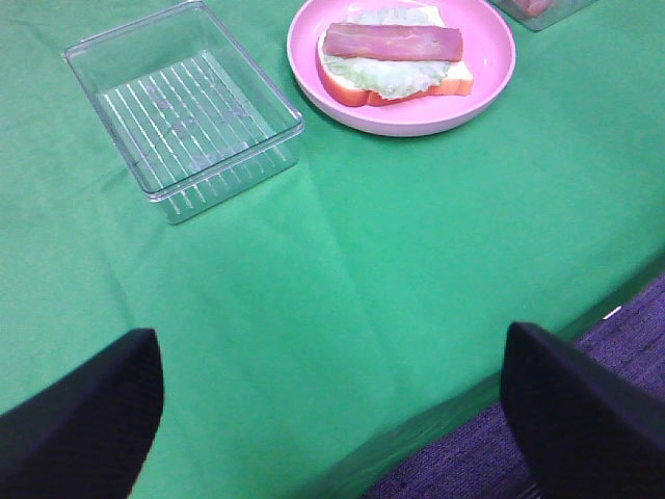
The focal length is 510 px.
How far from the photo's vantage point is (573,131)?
1.517ft

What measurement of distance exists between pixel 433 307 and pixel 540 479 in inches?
10.73

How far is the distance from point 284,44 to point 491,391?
1.236 ft

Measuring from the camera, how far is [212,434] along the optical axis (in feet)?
1.077

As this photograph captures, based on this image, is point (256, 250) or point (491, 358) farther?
point (256, 250)

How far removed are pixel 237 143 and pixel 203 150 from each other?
0.030 meters

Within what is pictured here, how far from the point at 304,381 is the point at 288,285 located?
0.236 feet

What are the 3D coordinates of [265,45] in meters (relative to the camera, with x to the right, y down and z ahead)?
(-0.066, -0.184, 0.522)

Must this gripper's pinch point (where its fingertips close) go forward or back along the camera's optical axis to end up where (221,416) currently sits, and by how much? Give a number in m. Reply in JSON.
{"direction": "forward", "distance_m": 0.213}

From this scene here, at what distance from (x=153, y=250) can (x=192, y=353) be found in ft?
0.302

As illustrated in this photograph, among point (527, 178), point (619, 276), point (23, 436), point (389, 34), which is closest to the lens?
point (23, 436)

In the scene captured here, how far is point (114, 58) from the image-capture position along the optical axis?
18.73 inches

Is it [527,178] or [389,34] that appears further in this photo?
[389,34]

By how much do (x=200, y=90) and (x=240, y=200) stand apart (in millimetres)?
134

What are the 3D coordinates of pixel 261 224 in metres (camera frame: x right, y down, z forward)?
(-0.056, -0.002, 0.411)

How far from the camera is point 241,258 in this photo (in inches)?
15.53

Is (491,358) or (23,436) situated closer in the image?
(23,436)

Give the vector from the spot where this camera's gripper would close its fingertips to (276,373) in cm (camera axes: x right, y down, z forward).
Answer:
(-3.6, 6.8, 22.8)

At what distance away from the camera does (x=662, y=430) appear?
76 mm

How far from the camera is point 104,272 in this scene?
0.388m

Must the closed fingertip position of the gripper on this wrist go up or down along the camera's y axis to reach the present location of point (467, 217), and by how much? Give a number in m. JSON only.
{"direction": "up", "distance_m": 0.039}

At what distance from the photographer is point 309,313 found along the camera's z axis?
0.371 metres

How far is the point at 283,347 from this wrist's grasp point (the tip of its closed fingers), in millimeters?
245

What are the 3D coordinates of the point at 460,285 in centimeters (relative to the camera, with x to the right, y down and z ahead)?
(9.7, 4.4, 38.3)

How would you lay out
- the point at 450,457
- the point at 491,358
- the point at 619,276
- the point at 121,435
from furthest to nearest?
the point at 450,457, the point at 619,276, the point at 491,358, the point at 121,435

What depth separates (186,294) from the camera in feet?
1.242

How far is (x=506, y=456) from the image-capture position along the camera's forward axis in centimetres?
103.3
